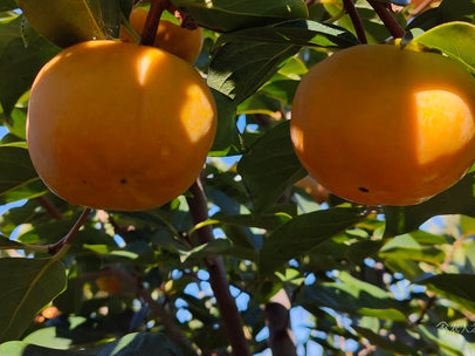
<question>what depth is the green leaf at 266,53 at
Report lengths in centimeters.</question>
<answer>47.6 cm.</answer>
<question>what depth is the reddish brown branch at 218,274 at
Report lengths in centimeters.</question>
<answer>67.2 cm.</answer>
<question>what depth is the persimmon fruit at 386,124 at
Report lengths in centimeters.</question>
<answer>39.0 cm.</answer>
